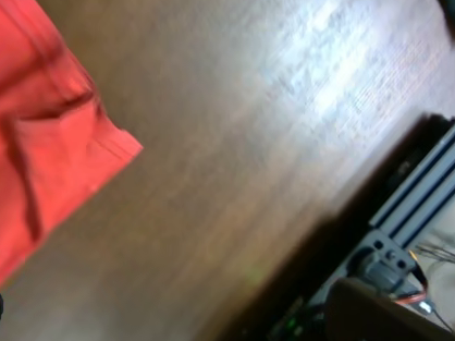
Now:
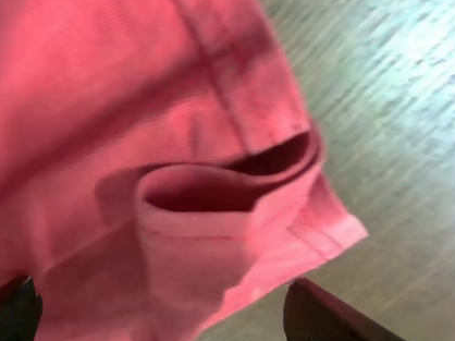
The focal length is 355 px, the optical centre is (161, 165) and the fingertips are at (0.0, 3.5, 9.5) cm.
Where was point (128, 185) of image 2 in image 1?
[11, 120]
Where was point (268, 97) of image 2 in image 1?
[67, 75]
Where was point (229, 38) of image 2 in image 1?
[48, 50]
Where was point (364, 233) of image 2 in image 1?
[140, 146]
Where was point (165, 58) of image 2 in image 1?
[23, 59]
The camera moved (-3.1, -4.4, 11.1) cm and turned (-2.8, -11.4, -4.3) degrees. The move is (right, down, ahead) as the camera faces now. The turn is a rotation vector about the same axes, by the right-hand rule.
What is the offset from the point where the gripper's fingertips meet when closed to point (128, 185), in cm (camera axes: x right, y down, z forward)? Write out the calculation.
Same point in image 1: (11, 120)
Lens distortion: small
Corrected for the turn = (11, 120) rotated by (2.8, 11.4, 4.3) degrees = (92, 97)
Parallax in y = 97 - 185 = -88 px
Pixels from centre = 97 - 165 = -68 px
Depth = (focal length × move down - pixels from centre × move ahead) / parallax = (355 × (-4.4) - (-68) × 11.1) / (-88) = (-1562 - (-754.8)) / (-88) = -807.2 / (-88) = 9.2 cm
Right of the camera = (x - centre x) × depth / focal length = (128 - 161) × 9.2 / 355 = -0.9 cm
Down from the camera = (y - centre y) × depth / focal length = (185 - 165) × 9.2 / 355 = 0.5 cm
From the fingertips = (right, down, depth) - fingertips = (-0.9, 0.5, 9.2) - (0.0, 3.5, 9.5) = (-0.9, -3.0, -0.3) cm
Between the fingers? no
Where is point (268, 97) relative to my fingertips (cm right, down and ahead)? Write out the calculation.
Same point in image 1: (67, 75)
Lens distortion: small
Corrected for the turn = (67, 75) rotated by (2.8, 11.4, 4.3) degrees = (146, 55)
Parallax in x = 146 - 268 = -122 px
Pixels from centre = 146 - 161 = -15 px
Depth = (focal length × move right - pixels from centre × move ahead) / parallax = (355 × (-3.1) - (-15) × 11.1) / (-122) = (-1100.5 - (-166.5)) / (-122) = -934 / (-122) = 7.7 cm
Right of the camera = (x - centre x) × depth / focal length = (268 - 161) × 7.7 / 355 = 2.3 cm
Down from the camera = (y - centre y) × depth / focal length = (97 - 165) × 7.7 / 355 = -1.5 cm
From the fingertips = (right, down, depth) - fingertips = (2.3, -1.5, 7.7) - (0.0, 3.5, 9.5) = (2.3, -5.0, -1.8) cm
Between the fingers? no
